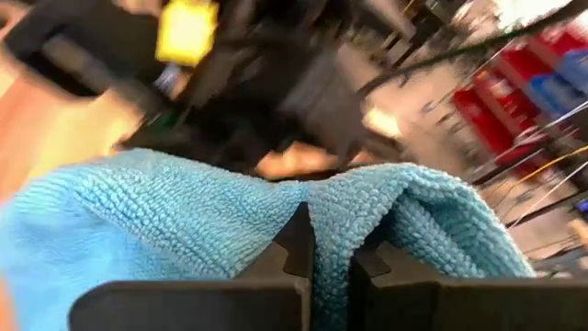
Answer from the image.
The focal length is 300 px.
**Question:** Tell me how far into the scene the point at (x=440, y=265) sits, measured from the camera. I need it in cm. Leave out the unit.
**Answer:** 7.5

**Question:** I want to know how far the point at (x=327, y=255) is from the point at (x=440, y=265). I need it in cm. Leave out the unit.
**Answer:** 2.9

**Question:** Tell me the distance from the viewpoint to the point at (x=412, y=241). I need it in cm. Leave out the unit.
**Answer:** 7.7

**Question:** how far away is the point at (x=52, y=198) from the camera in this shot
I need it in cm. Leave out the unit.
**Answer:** 9.2

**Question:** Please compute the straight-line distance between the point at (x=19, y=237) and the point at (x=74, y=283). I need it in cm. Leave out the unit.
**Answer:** 2.3

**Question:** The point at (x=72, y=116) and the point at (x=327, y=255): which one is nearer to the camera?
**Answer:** point at (x=327, y=255)

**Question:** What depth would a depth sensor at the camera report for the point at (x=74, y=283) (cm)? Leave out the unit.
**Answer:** 9.8

